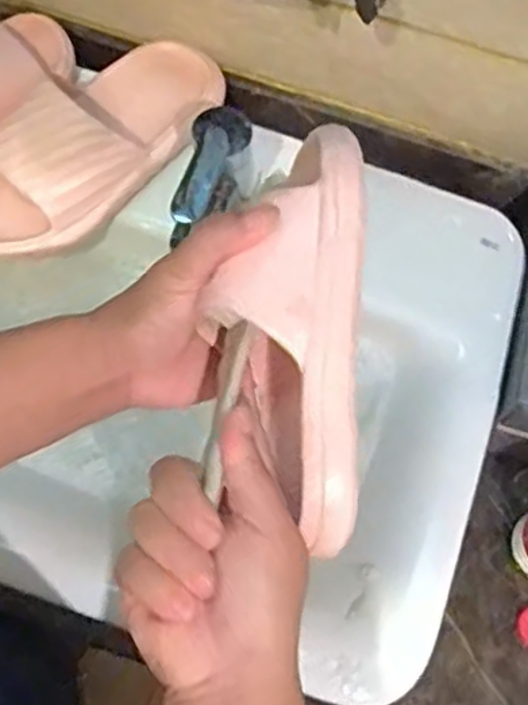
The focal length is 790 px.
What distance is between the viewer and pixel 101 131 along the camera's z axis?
24.72 inches

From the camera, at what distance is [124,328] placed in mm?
406

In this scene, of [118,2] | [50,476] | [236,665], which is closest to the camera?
[236,665]

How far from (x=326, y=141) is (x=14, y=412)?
0.21m

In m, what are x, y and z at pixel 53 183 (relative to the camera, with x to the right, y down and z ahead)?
(-0.167, -0.135, 0.635)

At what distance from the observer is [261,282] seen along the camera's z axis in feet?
1.28

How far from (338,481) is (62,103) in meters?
0.41

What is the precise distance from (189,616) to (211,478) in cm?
6.4

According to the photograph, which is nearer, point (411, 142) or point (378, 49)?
point (378, 49)

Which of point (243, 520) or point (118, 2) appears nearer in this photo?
point (243, 520)

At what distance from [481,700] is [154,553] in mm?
426

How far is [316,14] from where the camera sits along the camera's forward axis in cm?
65.1

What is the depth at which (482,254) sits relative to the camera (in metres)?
0.69

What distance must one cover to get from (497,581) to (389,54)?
0.47 m

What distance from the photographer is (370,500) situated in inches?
25.41

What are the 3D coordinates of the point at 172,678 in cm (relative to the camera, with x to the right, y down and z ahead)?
(-4.0, 14.2, 35.0)

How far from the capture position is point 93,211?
66.2 cm

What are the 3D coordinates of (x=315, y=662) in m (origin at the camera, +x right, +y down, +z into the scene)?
(0.037, 0.220, 0.565)

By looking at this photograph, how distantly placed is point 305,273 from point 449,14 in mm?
338

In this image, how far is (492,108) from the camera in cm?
69.8

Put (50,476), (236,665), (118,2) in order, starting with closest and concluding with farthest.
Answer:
(236,665) → (50,476) → (118,2)

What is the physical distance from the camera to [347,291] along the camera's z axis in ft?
1.26
